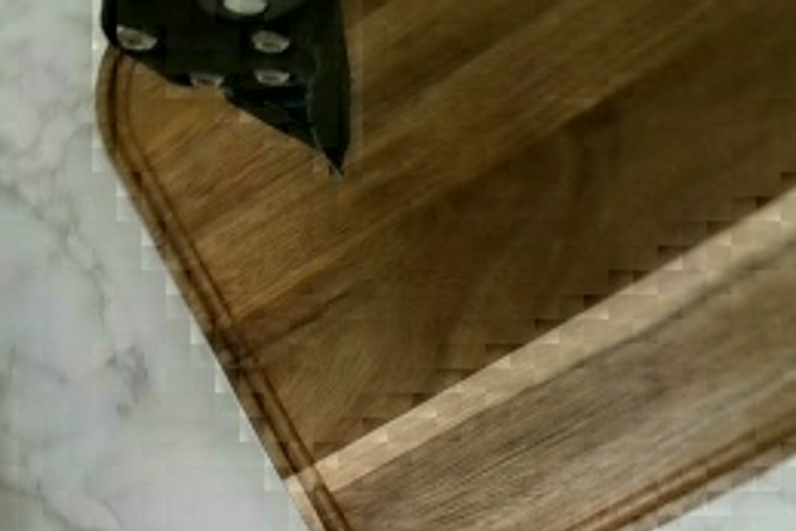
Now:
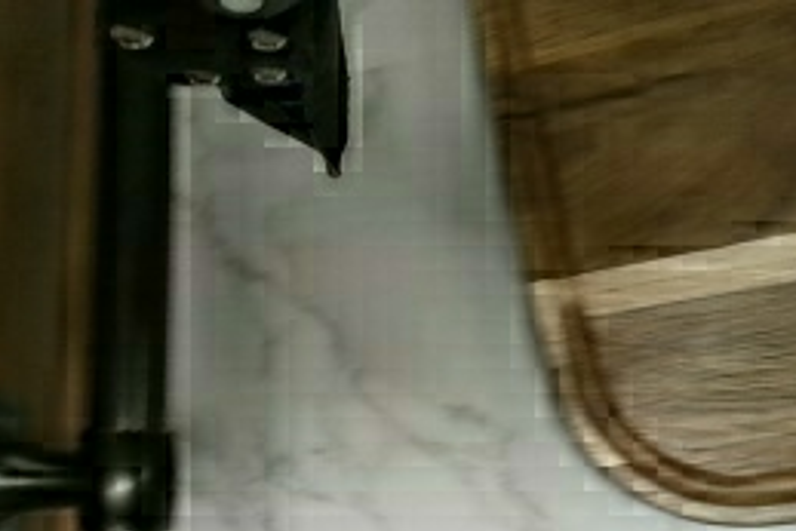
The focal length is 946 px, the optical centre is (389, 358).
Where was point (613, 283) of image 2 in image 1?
[341, 462]
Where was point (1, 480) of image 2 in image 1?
out of view
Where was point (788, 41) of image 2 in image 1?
[405, 250]
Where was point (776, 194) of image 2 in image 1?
[430, 363]
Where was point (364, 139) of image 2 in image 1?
[138, 404]
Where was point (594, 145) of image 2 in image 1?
[296, 365]
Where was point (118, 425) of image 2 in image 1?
out of view
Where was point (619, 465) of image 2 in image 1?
out of view
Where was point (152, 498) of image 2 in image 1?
out of view
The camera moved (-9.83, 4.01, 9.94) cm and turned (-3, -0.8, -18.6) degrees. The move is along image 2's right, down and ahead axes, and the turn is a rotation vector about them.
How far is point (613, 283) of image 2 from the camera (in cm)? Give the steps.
Same point in image 1: (341, 462)
Lens distortion: small
With the camera's turn undone = (341, 462) rotated by (3, 0.8, 18.6) degrees = (332, 394)
Disparity in x = 332 - 613 = -281 px
Pixels from centre = 332 - 389 = -57 px
Depth = (focal length * move right - pixels from centre * move ahead) / disparity = (946 * (-9.83) - (-57) * 9.94) / (-281) = (-9299.18 - (-566.58)) / (-281) = -8732.6 / (-281) = 31.1 cm
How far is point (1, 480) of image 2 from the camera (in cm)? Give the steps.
Same point in image 1: out of view, so can't triangulate
Depth: about 25.4 cm
